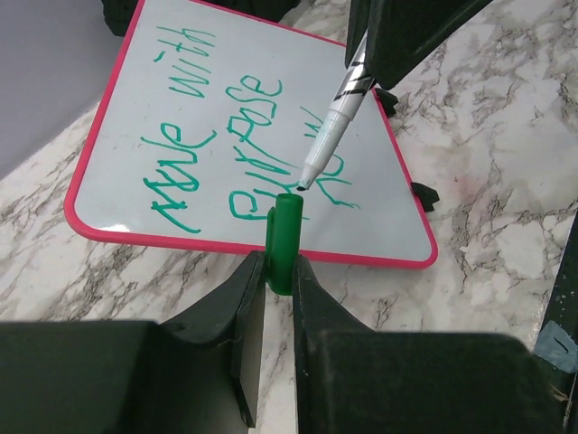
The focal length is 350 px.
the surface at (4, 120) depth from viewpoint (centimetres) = 53.8
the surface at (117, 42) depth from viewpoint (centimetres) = 63.5
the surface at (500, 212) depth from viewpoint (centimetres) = 33.5
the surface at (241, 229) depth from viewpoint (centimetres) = 24.6
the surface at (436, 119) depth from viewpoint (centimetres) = 42.1
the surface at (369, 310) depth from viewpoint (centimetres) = 31.0
